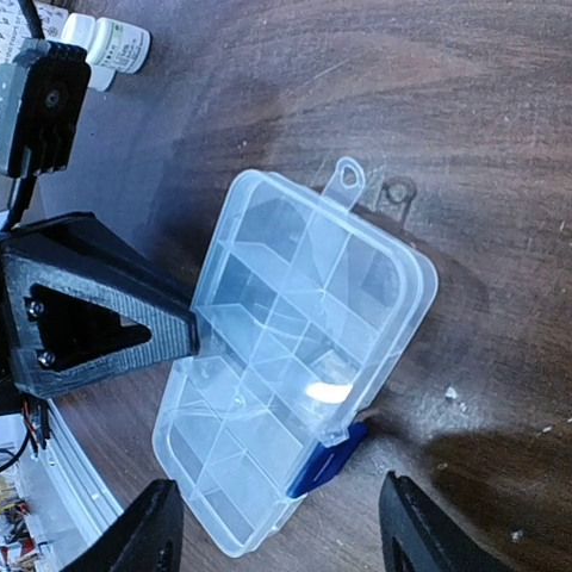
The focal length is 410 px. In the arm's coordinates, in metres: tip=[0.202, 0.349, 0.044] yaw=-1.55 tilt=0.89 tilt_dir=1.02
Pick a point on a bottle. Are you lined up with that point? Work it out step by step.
Bottle: pixel (116, 44)
Going straight down, the gripper lands at: (332, 474)
Offset right in the picture ~ -0.129 m
Offset up in the picture ~ 0.195 m
Picture right, in the arm's axes = (cos(yaw), sin(yaw)) = (cos(-1.55), sin(-1.55)) = (0.021, -1.000)
Picture up, in the arm's axes = (-sin(yaw), cos(yaw)) = (1.000, 0.021)
Move = offset right * picture right + offset up * picture up = -0.129 * (0.021, -1.000) + 0.195 * (1.000, 0.021) = (0.192, 0.133) m
New position = tip + move = (0.202, 0.349) + (0.192, 0.133) = (0.394, 0.482) m
Distance to move = sqrt(0.192**2 + 0.133**2) = 0.234 m
Lined up (within 0.02 m)? 0.234 >= 0.02, so no
